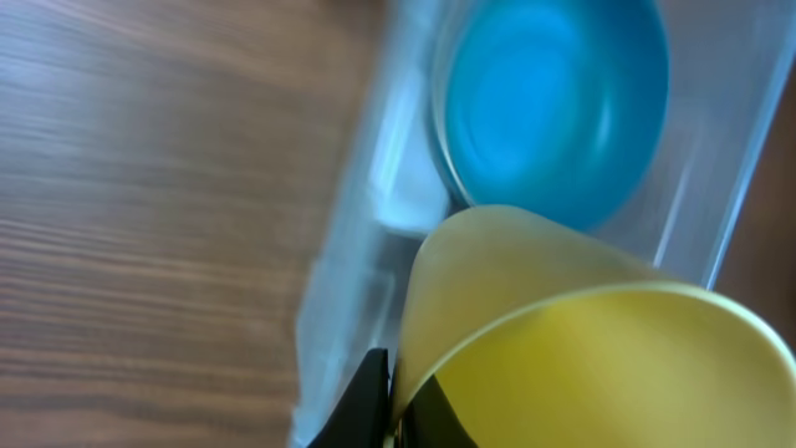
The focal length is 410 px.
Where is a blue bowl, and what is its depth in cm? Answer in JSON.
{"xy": [551, 93], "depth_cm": 34.3}
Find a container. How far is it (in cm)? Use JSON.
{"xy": [730, 36], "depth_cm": 43.8}
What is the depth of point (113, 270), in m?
0.27
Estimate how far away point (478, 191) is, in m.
0.33
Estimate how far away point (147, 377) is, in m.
0.28
